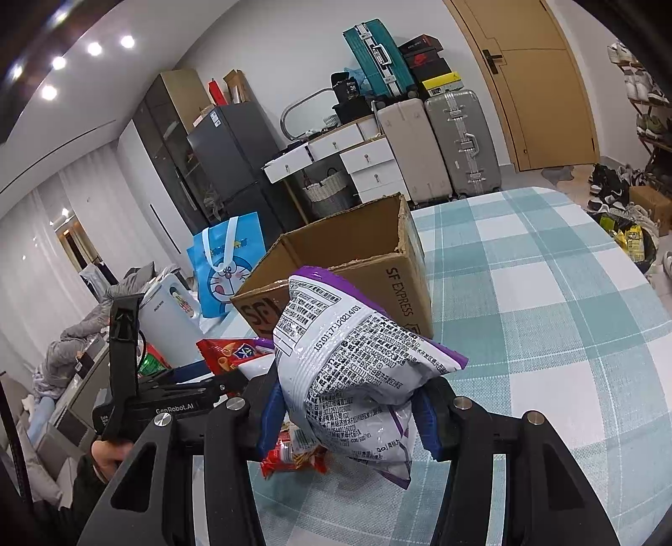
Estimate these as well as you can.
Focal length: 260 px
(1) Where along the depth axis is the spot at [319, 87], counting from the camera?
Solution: 2.14 metres
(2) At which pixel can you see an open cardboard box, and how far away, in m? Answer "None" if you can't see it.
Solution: [378, 269], 0.23 metres
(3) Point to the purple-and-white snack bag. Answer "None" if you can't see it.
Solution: [357, 370]
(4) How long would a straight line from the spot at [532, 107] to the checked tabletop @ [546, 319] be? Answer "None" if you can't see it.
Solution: 3.17 metres
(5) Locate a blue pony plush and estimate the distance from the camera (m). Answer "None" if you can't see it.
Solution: None
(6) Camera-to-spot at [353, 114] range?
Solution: 1.85 metres
